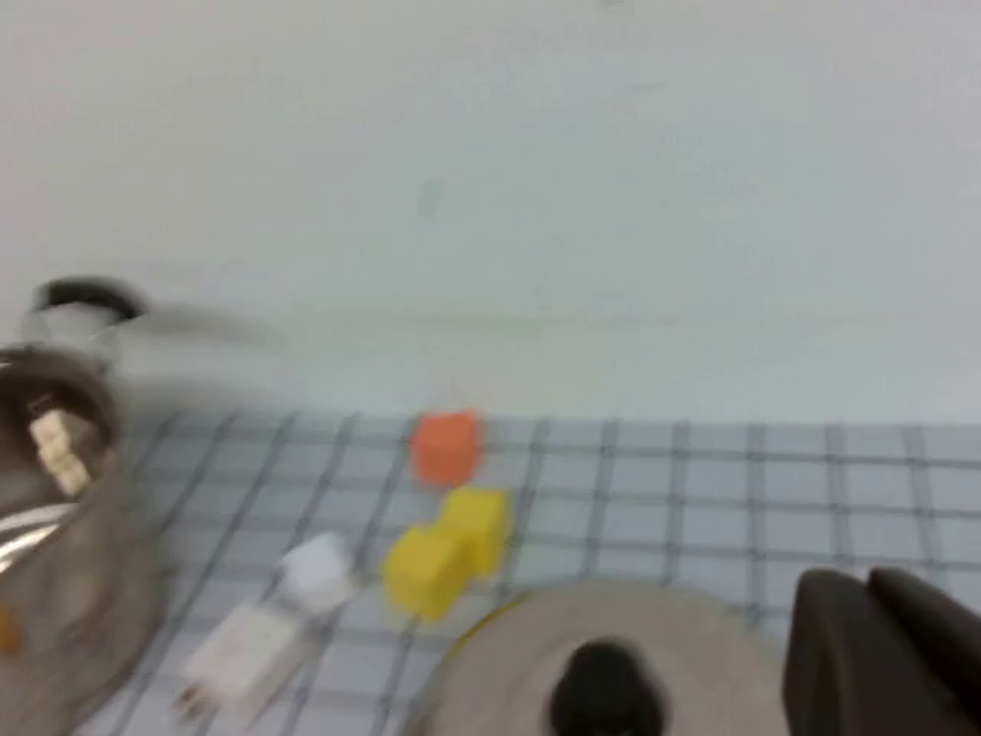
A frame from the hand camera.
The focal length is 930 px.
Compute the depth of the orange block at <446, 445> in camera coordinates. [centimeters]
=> roughly 62.1 centimeters
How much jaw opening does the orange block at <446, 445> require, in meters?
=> roughly 0.050 meters
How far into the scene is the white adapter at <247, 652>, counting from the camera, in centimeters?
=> roughly 51.6 centimeters
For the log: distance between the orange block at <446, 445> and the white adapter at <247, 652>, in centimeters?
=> roughly 18.3 centimeters
